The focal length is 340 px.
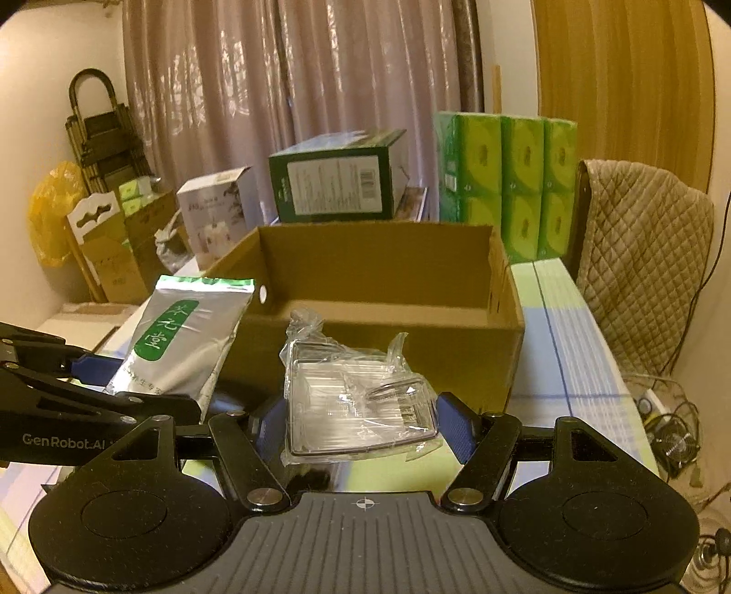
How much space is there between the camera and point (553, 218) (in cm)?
52.8

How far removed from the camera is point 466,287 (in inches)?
17.74

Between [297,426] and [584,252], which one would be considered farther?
[584,252]

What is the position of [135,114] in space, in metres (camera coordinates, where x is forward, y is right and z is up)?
(1.418, -1.359, 1.198)

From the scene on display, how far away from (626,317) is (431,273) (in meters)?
0.561

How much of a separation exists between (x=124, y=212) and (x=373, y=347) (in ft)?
5.106

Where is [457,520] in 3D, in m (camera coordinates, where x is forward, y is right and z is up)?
(0.051, 0.016, -0.036)

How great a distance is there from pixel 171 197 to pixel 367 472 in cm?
145.4

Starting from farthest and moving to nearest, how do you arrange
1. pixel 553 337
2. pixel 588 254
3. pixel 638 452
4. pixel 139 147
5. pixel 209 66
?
pixel 139 147 → pixel 209 66 → pixel 588 254 → pixel 553 337 → pixel 638 452

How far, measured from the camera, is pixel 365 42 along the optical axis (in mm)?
1116

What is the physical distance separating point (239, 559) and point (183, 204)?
26.76 inches

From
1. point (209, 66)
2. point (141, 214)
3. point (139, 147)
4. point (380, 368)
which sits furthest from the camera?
point (139, 147)

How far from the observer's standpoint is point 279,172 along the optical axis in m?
0.516

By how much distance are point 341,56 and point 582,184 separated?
3.824ft

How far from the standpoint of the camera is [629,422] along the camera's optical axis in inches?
10.83

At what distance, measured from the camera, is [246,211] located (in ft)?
1.995

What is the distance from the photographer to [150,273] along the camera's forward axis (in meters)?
1.134

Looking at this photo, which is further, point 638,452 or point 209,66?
point 209,66

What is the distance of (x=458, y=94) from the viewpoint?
1.125 metres

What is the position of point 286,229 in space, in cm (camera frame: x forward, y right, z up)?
(45.5, -10.8, 12.1)

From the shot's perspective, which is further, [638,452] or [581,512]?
[638,452]

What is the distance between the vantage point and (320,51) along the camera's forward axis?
1155mm

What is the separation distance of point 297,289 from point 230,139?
1.372 metres
